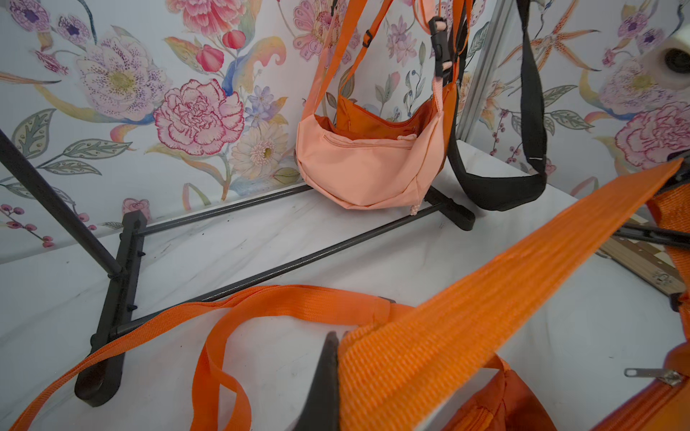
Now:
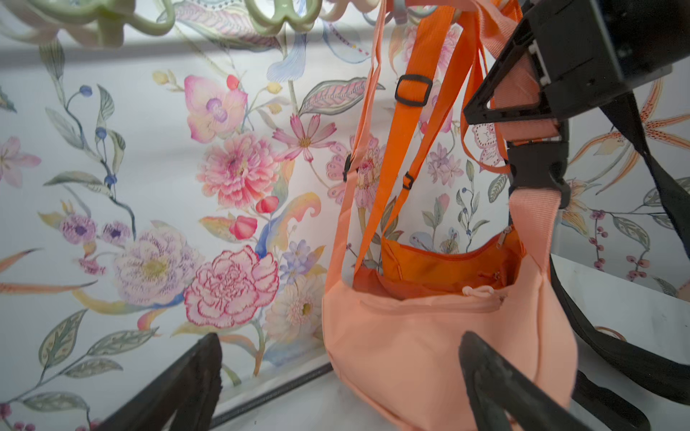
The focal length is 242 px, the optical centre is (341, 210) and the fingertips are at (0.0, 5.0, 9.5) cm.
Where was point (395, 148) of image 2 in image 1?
[355, 3]
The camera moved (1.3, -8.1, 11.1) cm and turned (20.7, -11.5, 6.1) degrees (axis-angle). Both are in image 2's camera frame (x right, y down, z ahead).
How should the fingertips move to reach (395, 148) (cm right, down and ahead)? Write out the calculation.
Same point in image 1: (355, 3)
Lens distortion: small, but non-square pixels can throw off triangulation
Depth by eye ≈ 30.7 cm
Right of the camera ≈ 6.8 cm
Down from the camera ≈ -7.4 cm
Offset = (right, down, depth) - fingertips = (6.8, -7.4, 30.7) - (0.0, 5.0, 9.5) = (6.8, -12.4, 21.2) cm
Between the fingers? no
